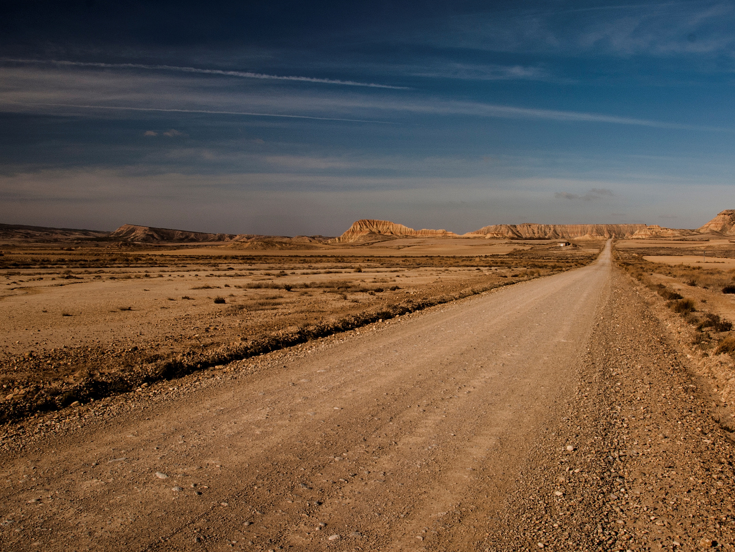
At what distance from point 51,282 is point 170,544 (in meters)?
34.8

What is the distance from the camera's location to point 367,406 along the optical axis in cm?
681

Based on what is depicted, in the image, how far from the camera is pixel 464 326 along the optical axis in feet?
45.1

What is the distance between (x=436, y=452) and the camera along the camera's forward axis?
207 inches

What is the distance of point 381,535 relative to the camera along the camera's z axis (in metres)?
3.77

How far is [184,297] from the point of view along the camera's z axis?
2350 cm

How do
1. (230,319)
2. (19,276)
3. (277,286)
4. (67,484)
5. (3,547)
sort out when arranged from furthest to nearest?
(19,276), (277,286), (230,319), (67,484), (3,547)

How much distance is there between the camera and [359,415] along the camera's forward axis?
6.45m

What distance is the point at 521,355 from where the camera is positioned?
10023 millimetres

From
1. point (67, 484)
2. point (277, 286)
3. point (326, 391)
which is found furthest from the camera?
point (277, 286)

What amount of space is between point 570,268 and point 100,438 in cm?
5808

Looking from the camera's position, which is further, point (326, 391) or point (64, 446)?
point (326, 391)

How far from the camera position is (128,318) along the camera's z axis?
1712 centimetres

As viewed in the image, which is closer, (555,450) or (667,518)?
(667,518)

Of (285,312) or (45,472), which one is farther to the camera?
(285,312)

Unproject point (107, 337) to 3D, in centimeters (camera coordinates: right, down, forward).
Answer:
(-720, 172, 1350)

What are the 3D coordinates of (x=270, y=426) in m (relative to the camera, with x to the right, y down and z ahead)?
(-1.25, 1.99, 6.12)

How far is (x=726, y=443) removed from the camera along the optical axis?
5523mm

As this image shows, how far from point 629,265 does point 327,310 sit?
52.4 m

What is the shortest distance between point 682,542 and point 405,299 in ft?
60.3

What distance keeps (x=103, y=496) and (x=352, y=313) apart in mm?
12901

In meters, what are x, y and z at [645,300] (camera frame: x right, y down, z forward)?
(14.19, 1.26, 21.67)

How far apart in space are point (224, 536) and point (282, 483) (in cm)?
86
